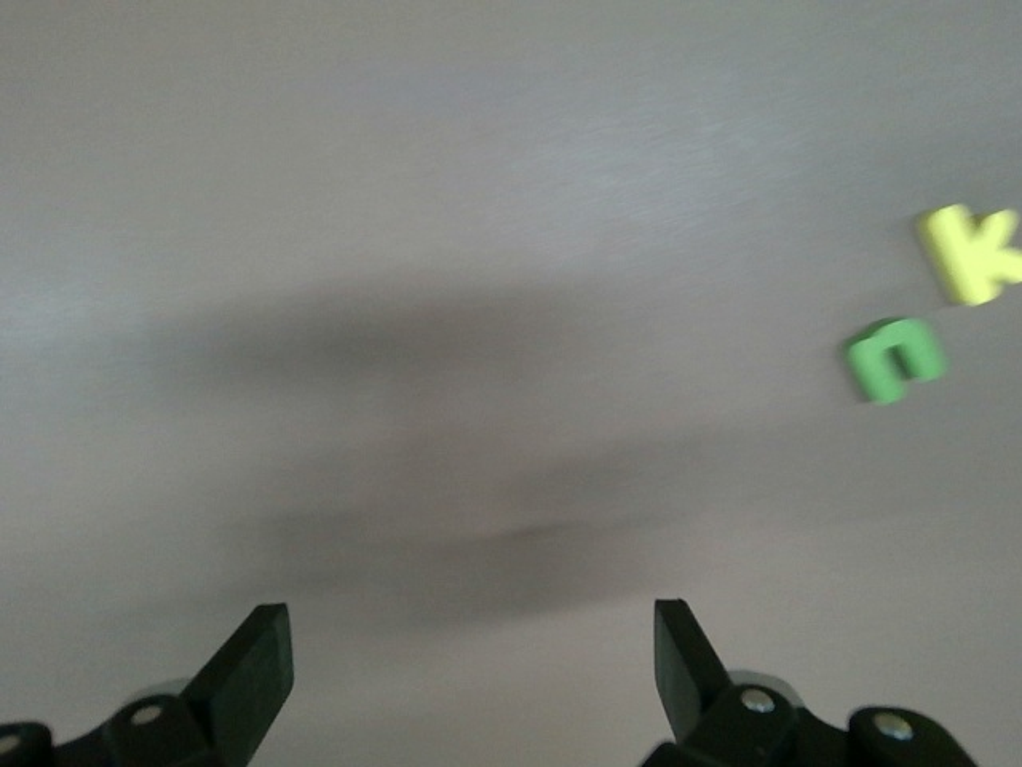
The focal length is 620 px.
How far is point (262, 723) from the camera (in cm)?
13.2
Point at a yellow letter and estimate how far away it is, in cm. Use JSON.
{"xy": [973, 251], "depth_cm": 19.6}
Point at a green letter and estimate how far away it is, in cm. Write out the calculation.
Pixel: (895, 357)
Endpoints: (854, 380), (932, 334)
Apparent size = √((932 − 854)² + (380 − 334)²) = 91 px
Actual size ≈ 2.8 cm
Depth = focal length × actual size / apparent size = 620 × 2.8 / 91 = 19.1 cm
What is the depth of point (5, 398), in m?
0.21
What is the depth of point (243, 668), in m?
0.12
